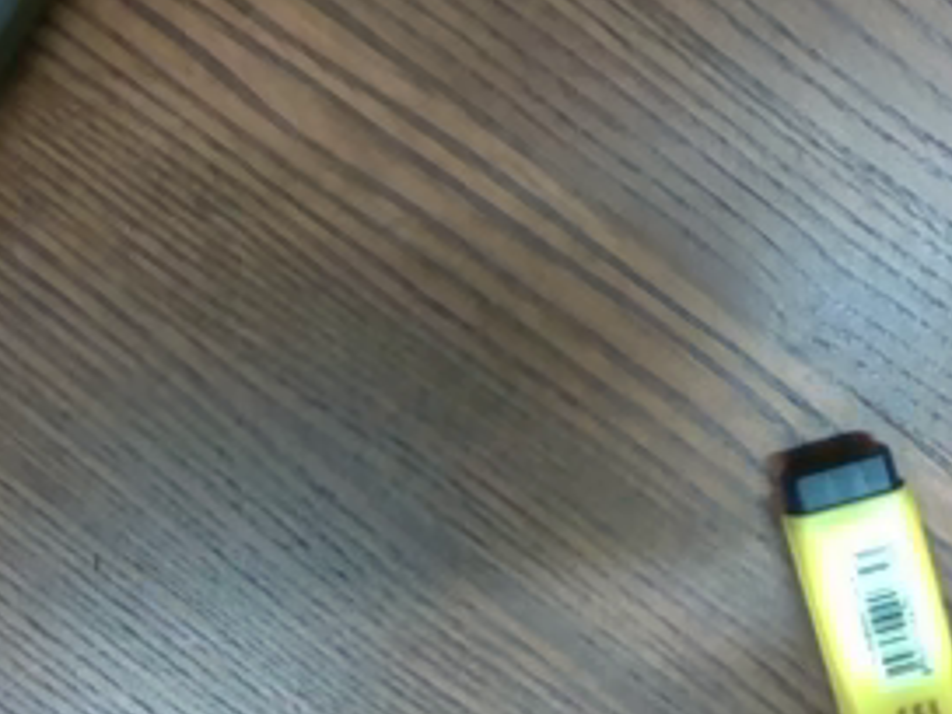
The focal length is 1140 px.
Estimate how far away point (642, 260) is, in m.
0.23
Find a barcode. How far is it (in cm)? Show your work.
Location: (894, 635)
Edges: (868, 548), (904, 676)
Apparent size = √((904 − 868)² + (676 − 548)²) = 133 px
Real size ≈ 2.6 cm
Depth = focal length × real size / apparent size = 1140 × 2.6 / 133 = 22.3 cm
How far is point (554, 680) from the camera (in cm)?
23.7
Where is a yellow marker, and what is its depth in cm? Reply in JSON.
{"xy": [852, 512], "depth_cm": 21.8}
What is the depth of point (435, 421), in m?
0.23
